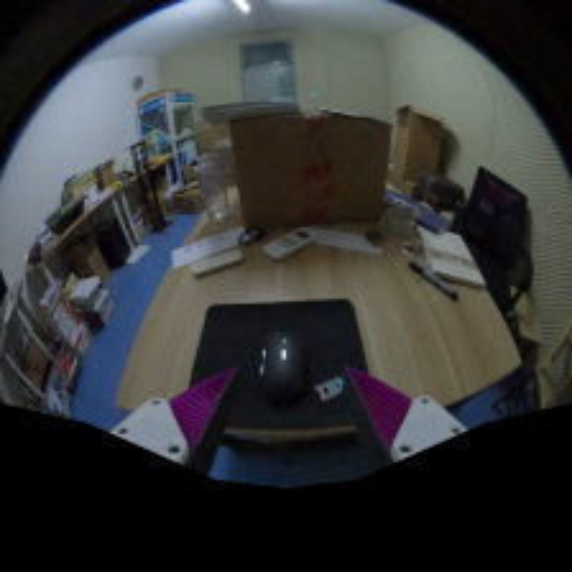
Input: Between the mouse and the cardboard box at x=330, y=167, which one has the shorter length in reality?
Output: the mouse
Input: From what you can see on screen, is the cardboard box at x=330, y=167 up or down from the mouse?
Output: up
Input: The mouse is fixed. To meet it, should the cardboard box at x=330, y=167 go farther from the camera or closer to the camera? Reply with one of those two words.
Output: closer
